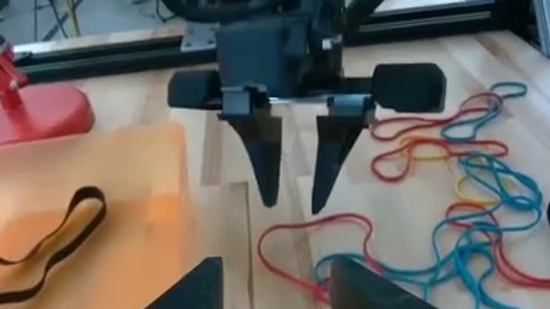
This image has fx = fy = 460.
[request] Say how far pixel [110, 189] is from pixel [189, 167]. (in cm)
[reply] Approx. 7.8 cm.
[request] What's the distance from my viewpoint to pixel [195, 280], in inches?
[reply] Approx. 3.4 in.
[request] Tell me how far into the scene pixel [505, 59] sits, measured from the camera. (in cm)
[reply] Approx. 57.5 cm.
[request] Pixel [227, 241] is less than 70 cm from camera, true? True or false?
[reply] True.
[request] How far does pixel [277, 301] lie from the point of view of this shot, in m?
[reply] Approx. 0.299 m.
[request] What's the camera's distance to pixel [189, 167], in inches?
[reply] Approx. 17.2 in.
